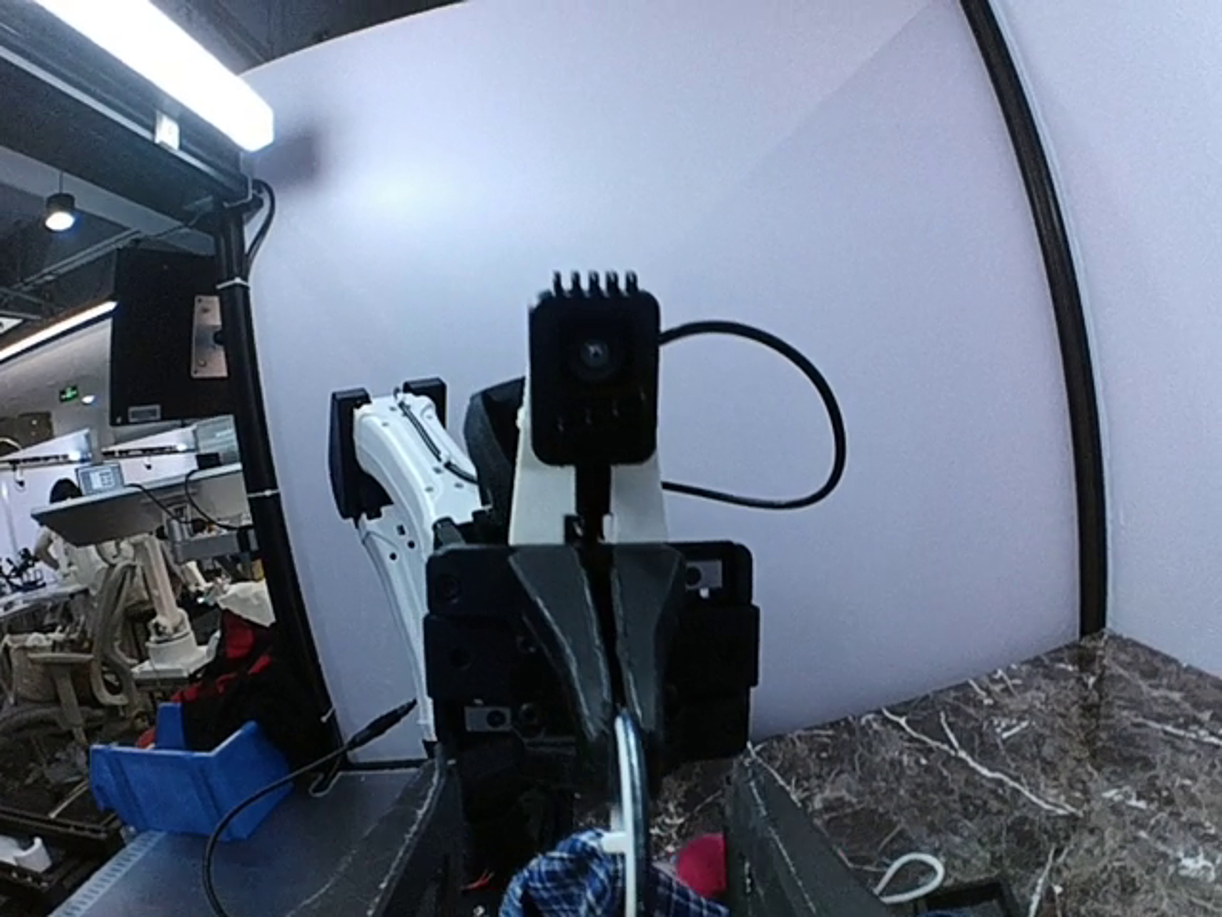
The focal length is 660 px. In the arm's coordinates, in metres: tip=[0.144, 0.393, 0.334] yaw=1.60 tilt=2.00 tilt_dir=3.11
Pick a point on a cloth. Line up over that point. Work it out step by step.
Cloth: at (575, 879)
Where the gripper would land: (605, 844)
Offset right in the picture ≈ -0.007 m
Offset up in the picture ≈ 0.005 m, after correcting for the viewing angle (in raw pixels, the point is below the landing spot)
Picture right, in the arm's axes = (cos(yaw), sin(yaw)) = (cos(1.60), sin(1.60)) = (-0.029, 1.000)
Picture up, in the arm's axes = (-sin(yaw), cos(yaw)) = (-1.000, -0.029)
Move = offset right × picture right + offset up × picture up = -0.007 × (-0.029, 1.000) + 0.005 × (-1.000, -0.029) = (-0.005, -0.007) m
New position = tip + move = (0.144, 0.393) + (-0.005, -0.007) = (0.139, 0.386) m
Distance to move = √((-0.005)² + (-0.007)²) = 0.009 m
Lined up to begin with (within 0.02 m)? 0.009 < 0.02, so yes
